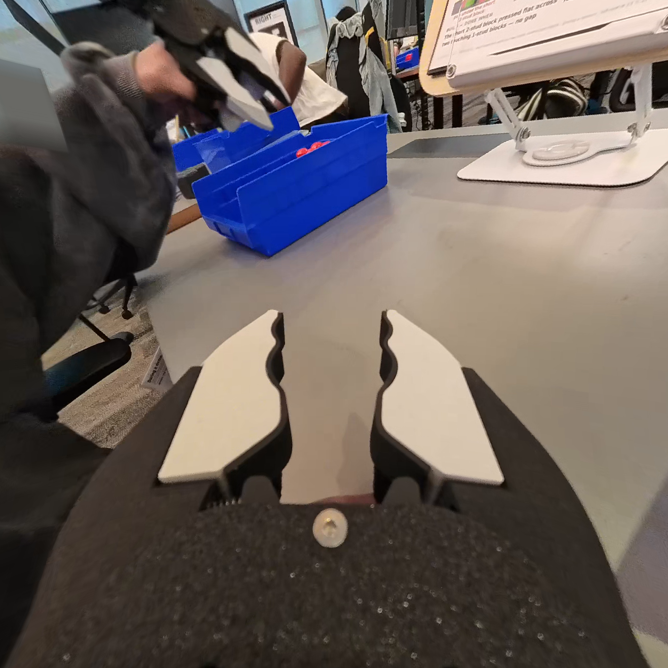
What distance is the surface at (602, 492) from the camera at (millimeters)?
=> Looks like 133mm.
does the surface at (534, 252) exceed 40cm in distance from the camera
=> nope
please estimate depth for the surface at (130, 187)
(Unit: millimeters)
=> Approximately 365mm.
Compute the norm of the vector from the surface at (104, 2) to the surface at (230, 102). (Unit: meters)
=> I get 4.017m.
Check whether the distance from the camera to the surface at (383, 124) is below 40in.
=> yep
